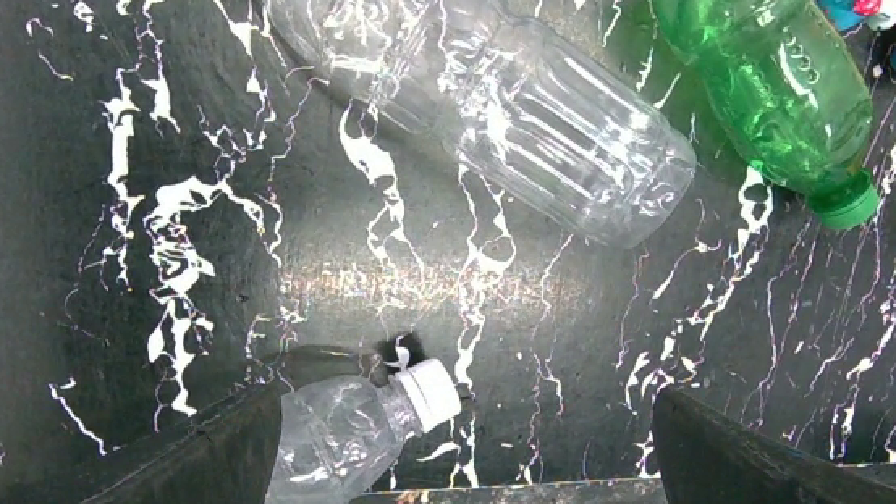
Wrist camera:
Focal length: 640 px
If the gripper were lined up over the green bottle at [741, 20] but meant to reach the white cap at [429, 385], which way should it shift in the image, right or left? left
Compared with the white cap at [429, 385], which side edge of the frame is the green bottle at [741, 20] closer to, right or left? right
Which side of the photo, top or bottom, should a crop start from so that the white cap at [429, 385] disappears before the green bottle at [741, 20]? bottom
